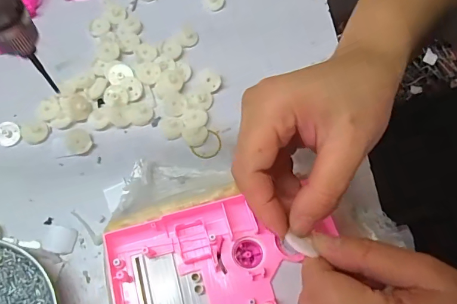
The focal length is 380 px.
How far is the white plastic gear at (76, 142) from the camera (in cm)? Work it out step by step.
Edge pixels: (64, 142), (93, 142)
Actual size ≈ 2.6 cm
Apparent size = 93 − 64 = 29 px
Distance = focal length × actual size / apparent size = 380 × 2.6 / 29 = 34.1 cm
